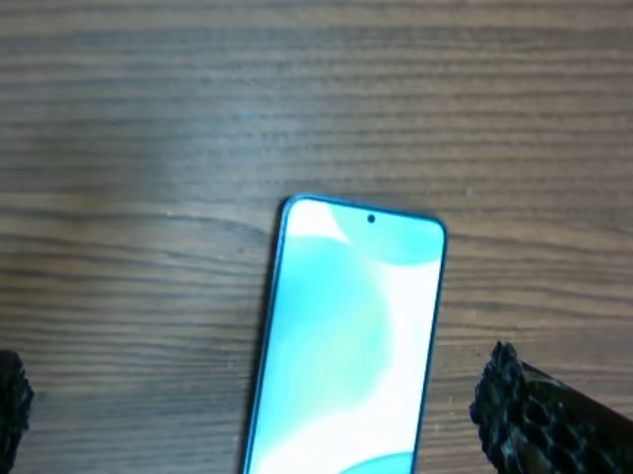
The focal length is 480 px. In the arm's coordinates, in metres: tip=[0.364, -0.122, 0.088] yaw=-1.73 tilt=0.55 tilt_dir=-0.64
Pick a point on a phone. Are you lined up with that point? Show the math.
Phone: at (341, 383)
Spot straight below the gripper: (194, 302)
Offset right in the picture ≈ 0.059 m
Offset up in the picture ≈ -0.034 m
Picture right, in the arm's axes = (cos(yaw), sin(yaw)) = (cos(-1.73), sin(-1.73)) = (-0.159, -0.987)
Picture up, in the arm's axes = (-sin(yaw), cos(yaw)) = (0.987, -0.159)
Move = offset right × picture right + offset up × picture up = 0.059 × (-0.159, -0.987) + (-0.034) × (0.987, -0.159) = (-0.043, -0.053) m
Target = tip + move = (0.364, -0.122) + (-0.043, -0.053) = (0.321, -0.175) m
Length of the move = √((-0.043)² + (-0.053)²) = 0.068 m
Lined up (within 0.02 m)? 0.068 ≥ 0.02, so no
